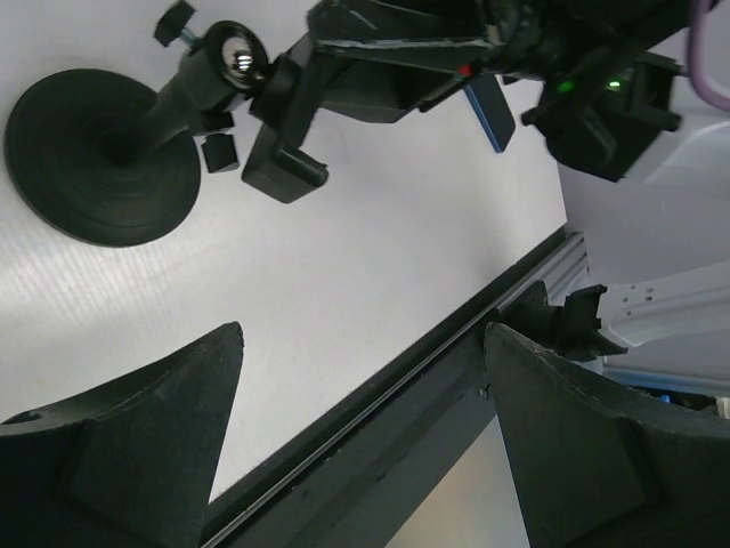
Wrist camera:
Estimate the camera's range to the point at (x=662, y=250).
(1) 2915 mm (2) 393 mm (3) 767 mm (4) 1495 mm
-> 3
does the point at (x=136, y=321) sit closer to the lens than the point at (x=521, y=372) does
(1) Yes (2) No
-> 2
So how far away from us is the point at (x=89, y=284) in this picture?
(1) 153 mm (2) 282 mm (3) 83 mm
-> 2
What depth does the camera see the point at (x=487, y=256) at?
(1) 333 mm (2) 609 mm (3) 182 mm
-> 2
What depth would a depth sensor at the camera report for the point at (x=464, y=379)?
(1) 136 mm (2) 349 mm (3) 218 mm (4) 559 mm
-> 4
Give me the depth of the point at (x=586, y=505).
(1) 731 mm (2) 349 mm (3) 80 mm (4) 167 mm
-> 3
